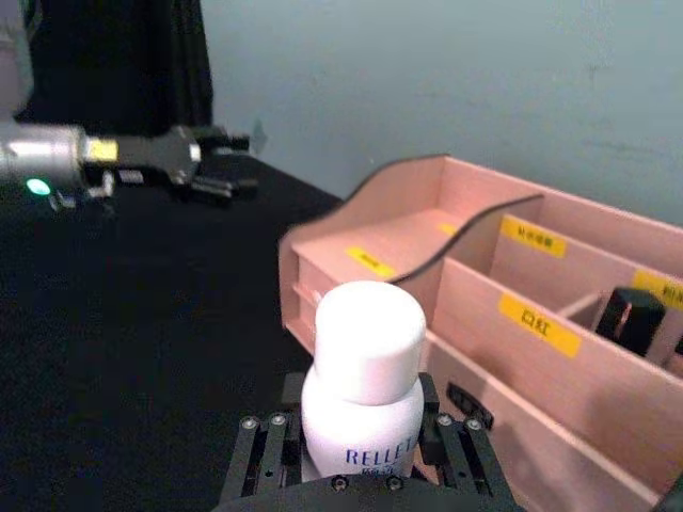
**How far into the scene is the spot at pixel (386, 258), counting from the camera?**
Roughly 13.0 in

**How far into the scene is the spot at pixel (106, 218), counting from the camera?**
Roughly 23.1 in

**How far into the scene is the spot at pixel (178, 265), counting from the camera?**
Roughly 18.8 in

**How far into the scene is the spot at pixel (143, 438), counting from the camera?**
Roughly 10.7 in

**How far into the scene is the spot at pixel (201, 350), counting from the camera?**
Roughly 13.8 in

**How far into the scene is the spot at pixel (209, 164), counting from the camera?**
Roughly 33.1 in

